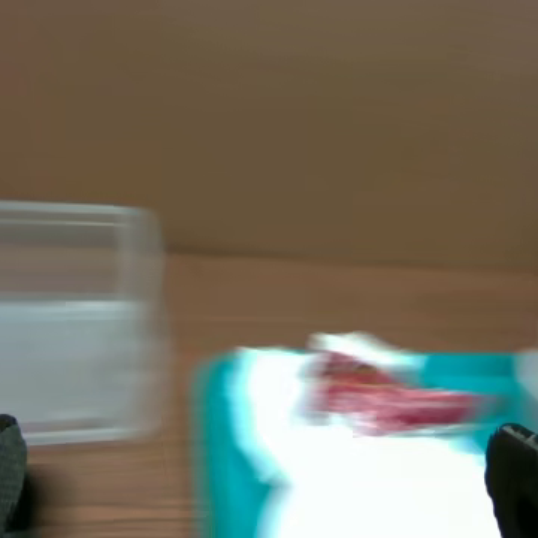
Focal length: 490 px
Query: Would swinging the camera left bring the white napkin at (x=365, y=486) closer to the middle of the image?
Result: no
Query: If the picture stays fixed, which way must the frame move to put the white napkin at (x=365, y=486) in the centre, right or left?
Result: right
